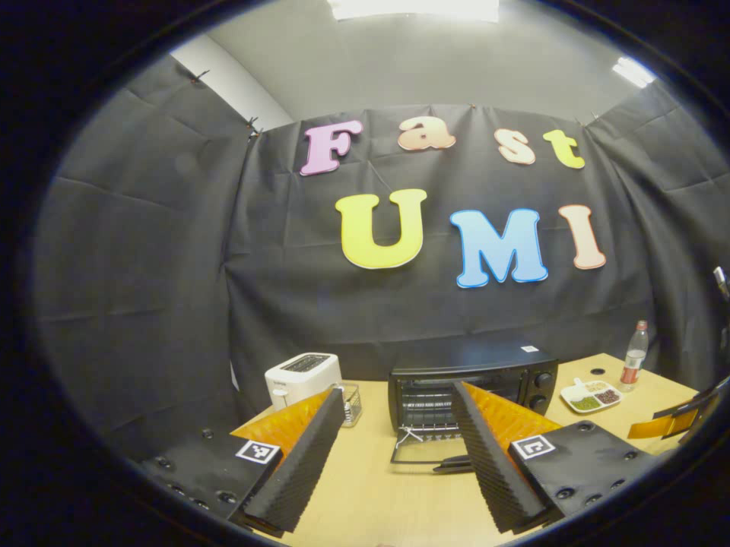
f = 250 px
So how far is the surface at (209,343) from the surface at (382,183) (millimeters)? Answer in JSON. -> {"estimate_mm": 994}
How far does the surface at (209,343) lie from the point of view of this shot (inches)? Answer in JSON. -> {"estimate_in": 29}
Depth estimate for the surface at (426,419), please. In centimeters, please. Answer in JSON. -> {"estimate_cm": 46}
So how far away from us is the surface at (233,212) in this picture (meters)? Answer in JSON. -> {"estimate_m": 0.96}
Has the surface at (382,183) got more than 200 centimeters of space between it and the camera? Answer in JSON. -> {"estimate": false}
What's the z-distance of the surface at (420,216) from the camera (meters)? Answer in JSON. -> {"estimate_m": 0.88}
